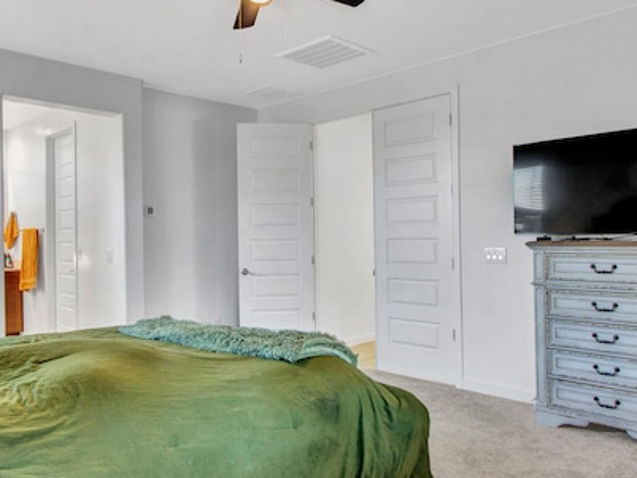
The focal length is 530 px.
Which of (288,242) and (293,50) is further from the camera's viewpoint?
(288,242)

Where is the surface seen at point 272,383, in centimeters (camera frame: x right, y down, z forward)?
(-14, 41, 154)

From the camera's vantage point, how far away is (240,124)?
16.8ft

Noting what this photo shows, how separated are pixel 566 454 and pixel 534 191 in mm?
1618

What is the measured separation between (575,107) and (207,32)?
2541 mm

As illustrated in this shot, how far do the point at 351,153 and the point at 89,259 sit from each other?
3.03 meters

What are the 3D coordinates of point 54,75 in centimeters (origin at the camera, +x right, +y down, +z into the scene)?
(-207, -128, 390)

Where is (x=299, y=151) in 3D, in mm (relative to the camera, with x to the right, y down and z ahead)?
(-207, -867, 5280)

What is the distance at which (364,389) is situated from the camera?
1.70 m

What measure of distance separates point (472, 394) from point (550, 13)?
2696 millimetres

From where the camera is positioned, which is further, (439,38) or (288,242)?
(288,242)

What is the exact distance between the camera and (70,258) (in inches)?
208

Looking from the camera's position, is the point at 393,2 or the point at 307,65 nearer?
the point at 393,2

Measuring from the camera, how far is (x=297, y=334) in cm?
205

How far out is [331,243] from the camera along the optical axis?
5848 millimetres

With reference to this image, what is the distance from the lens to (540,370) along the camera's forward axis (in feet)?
11.8

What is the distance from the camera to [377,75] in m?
4.77

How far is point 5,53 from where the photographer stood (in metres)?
3.61

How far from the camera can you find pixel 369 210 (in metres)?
6.27

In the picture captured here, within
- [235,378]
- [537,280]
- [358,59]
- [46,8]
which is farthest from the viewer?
[358,59]

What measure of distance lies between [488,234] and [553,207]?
62 cm

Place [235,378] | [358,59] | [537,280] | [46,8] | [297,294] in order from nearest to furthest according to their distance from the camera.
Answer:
[235,378]
[46,8]
[537,280]
[358,59]
[297,294]

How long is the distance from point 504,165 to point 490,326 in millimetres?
1199
